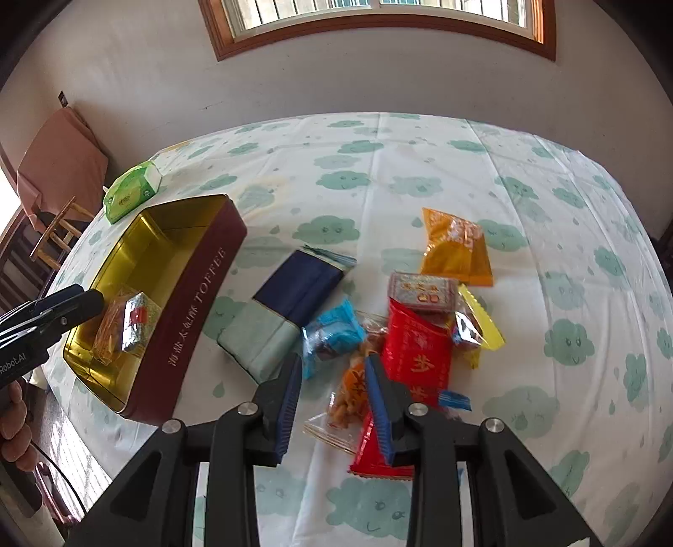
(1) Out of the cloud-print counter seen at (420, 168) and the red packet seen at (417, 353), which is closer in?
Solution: The red packet
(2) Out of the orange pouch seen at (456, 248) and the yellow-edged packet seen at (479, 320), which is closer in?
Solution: The yellow-edged packet
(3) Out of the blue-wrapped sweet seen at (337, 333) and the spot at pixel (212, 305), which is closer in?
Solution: The blue-wrapped sweet seen at (337, 333)
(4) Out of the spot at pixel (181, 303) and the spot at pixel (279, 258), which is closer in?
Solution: The spot at pixel (181, 303)
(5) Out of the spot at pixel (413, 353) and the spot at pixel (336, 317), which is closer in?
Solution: The spot at pixel (413, 353)
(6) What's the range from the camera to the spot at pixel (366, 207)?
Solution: 27.0 centimeters
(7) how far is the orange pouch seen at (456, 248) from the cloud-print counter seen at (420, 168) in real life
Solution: 16.8 centimeters
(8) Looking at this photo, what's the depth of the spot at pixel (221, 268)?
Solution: 24.0 centimeters
